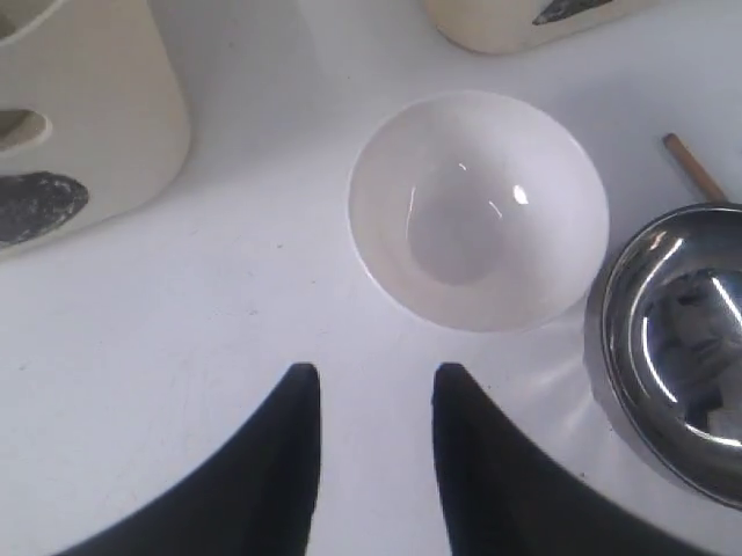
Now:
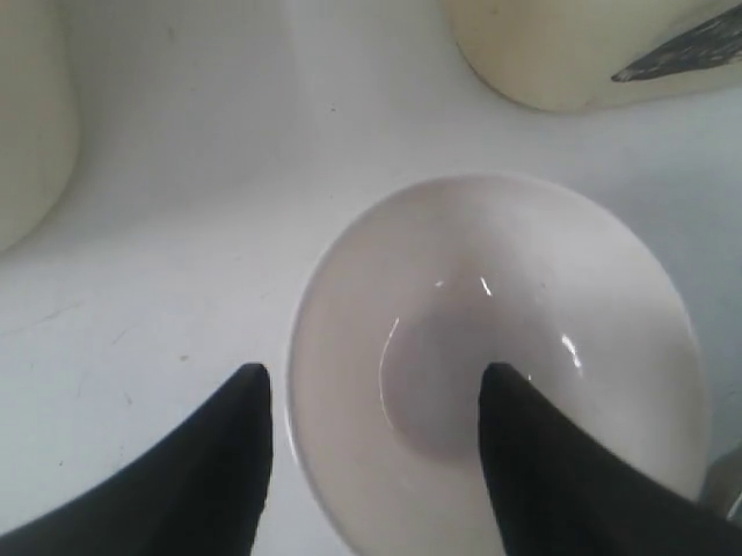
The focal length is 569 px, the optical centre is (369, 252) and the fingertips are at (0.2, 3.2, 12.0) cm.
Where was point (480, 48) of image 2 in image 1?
[442, 15]
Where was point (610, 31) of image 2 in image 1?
out of view
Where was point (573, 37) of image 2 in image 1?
out of view
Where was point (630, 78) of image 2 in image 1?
[546, 21]
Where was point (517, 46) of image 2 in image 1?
[465, 10]
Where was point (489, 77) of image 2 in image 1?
[451, 34]
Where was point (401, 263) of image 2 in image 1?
[407, 157]
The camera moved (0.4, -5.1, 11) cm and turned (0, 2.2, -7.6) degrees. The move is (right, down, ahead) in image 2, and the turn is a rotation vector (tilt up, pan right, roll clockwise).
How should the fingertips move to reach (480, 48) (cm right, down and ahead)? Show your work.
Same point in image 1: (442, 15)
Lens distortion: small
Without the rotation = (442, 15) rotated by (0, -2.2, 7.6) degrees = (450, 26)
Parallax in x = 450 - 480 = -30 px
Pixels from centre = 450 - 369 = 81 px
Depth = (focal length * move right - pixels from centre * move ahead) / parallax = (569 * 0.4 - 81 * 11) / (-30) = (227.6 - 891) / (-30) = -663.4 / (-30) = 22.1 cm
Right of the camera = (x - centre x) * depth / focal length = (480 - 369) * 22.1 / 569 = 4.3 cm
Down from the camera = (y - centre y) * depth / focal length = (48 - 252) * 22.1 / 569 = -7.9 cm
From the fingertips = (right, down, depth) - fingertips = (4.3, -7.9, 22.1) - (0.2, 3.2, 12.0) = (4.1, -11.1, 10.1) cm
Between the fingers? no
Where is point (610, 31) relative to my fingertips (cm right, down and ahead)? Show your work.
Same point in image 1: out of view, so can't triangulate
Depth by eye ~ 17.2 cm
Right of the camera = (x - centre x) * depth / focal length = (610 - 369) * 17.2 / 569 = 7.3 cm
Down from the camera = (y - centre y) * depth / focal length = (31 - 252) * 17.2 / 569 = -6.7 cm
From the fingertips = (right, down, depth) - fingertips = (7.3, -6.7, 17.2) - (0.2, 3.2, 12.0) = (7.1, -9.9, 5.2) cm
Between the fingers? no
